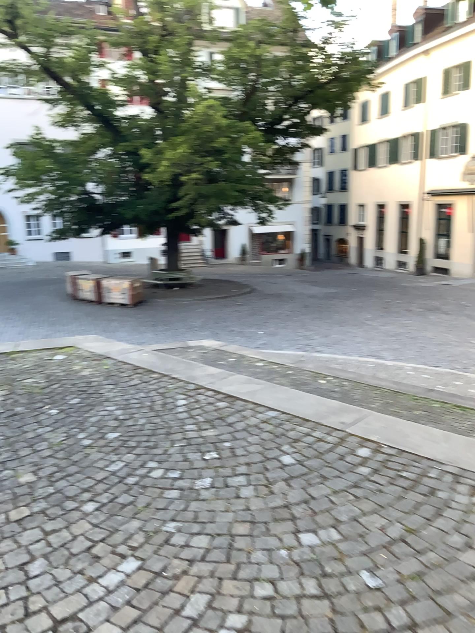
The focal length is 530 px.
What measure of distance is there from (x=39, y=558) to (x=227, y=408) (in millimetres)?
1548

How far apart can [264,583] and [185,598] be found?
0.27 meters

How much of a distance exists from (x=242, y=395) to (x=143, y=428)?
71 centimetres

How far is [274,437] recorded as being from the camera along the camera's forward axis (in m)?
2.89

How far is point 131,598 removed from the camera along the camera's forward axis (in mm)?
1733

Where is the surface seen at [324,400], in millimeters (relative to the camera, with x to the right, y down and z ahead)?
(563, 585, 3373)

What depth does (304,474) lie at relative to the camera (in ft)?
8.19

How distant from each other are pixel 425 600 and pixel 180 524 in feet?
3.14

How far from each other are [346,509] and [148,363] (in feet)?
7.82

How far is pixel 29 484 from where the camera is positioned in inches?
98.5

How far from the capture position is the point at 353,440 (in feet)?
9.27

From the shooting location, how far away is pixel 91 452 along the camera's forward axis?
2795mm

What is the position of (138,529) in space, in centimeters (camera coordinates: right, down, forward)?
(-40, 89, 212)

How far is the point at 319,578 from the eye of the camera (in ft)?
5.87

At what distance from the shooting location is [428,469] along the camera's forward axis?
2502 millimetres

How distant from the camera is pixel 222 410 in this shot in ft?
10.8

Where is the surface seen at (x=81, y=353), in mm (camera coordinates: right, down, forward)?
(-1364, 388, 4629)

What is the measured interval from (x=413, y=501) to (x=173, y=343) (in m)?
3.02
